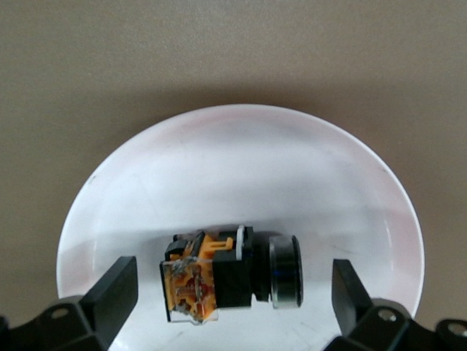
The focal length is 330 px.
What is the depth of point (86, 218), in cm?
16.4
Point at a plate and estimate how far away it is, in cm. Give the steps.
Location: (266, 168)
Opposite edges: (63, 228), (418, 226)
Apparent size = √((418 - 63)² + (228 - 226)²) = 355 px
True size ≈ 17.3 cm
Distance = focal length · true size / apparent size = 330 · 17.3 / 355 = 16.1 cm
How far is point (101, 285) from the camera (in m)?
0.125
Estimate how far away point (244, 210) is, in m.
0.180
